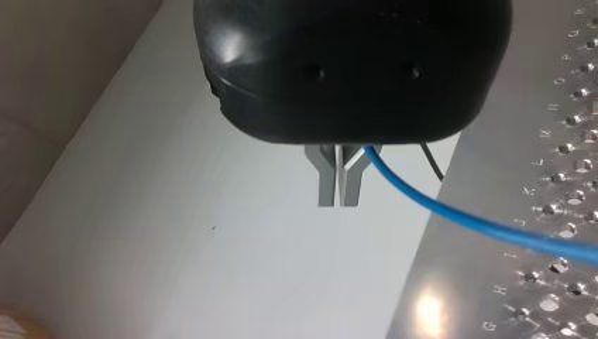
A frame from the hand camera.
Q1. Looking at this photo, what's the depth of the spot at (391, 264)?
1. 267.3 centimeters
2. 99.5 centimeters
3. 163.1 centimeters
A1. 2

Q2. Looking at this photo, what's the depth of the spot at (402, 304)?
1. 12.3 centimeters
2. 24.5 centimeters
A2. 2

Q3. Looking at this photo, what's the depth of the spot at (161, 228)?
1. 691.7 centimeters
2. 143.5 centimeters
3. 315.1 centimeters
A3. 2

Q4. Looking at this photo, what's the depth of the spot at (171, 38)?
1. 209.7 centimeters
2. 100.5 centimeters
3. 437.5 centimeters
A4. 1

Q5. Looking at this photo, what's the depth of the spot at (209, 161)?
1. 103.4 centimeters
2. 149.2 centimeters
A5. 2

